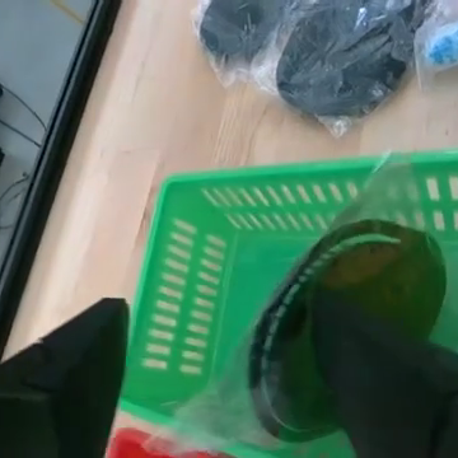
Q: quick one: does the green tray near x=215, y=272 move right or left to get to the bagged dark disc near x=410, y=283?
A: right
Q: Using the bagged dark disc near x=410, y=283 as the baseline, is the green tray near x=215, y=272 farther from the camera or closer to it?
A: farther
